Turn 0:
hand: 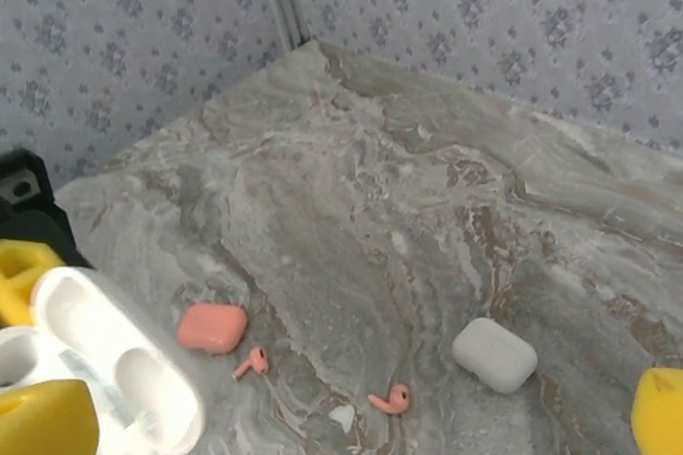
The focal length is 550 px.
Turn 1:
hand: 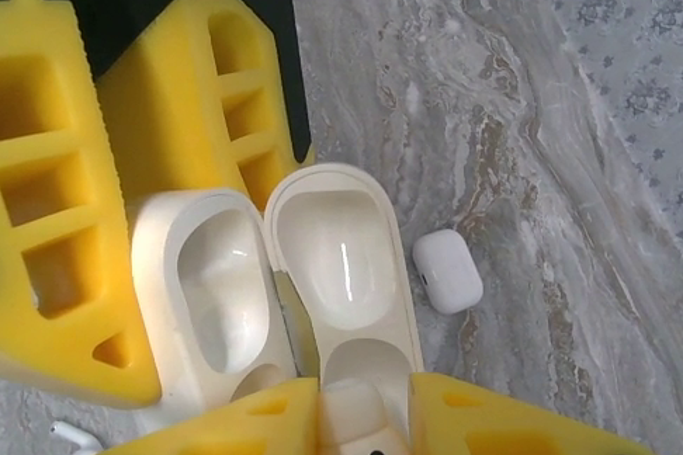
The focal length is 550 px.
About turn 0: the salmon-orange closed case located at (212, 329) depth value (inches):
19
